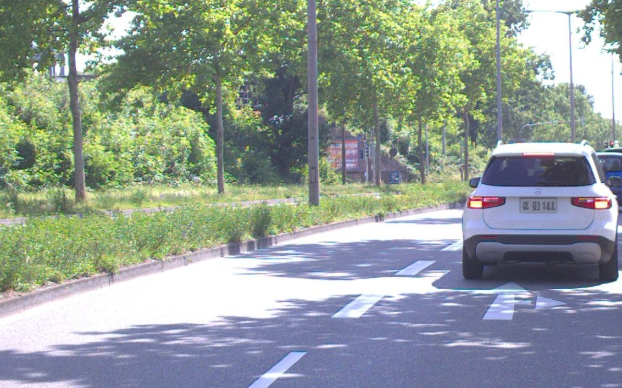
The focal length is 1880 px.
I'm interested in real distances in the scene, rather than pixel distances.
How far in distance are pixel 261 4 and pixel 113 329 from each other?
4846 centimetres

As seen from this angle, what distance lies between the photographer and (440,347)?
590 inches

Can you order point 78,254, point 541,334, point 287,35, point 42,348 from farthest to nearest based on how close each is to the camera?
1. point 287,35
2. point 78,254
3. point 541,334
4. point 42,348

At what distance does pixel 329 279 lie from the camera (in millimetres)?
22900

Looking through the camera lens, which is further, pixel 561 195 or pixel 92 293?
pixel 561 195

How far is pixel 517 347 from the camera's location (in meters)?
15.0

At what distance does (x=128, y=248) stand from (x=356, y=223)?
1623 centimetres

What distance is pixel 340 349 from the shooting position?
14788 millimetres

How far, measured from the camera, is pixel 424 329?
54.6 feet

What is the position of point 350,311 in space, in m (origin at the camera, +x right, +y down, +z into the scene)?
(0.39, 1.13, 18.17)

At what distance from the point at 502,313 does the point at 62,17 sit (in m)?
35.1

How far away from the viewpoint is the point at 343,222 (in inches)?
1447

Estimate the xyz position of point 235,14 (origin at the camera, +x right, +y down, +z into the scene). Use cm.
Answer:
(-211, -500, 5284)

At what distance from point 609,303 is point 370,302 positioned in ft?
8.10

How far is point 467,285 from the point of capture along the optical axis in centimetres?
2196

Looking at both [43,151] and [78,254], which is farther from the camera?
[43,151]

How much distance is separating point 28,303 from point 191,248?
24.2ft

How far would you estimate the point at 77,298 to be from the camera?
62.1 ft

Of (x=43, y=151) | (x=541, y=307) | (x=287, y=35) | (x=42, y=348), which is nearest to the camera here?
(x=42, y=348)

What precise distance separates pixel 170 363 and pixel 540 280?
9844 mm

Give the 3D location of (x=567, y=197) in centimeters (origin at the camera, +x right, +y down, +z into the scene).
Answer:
(289, 4, 2109)

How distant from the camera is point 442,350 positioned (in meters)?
14.6

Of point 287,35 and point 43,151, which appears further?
point 43,151
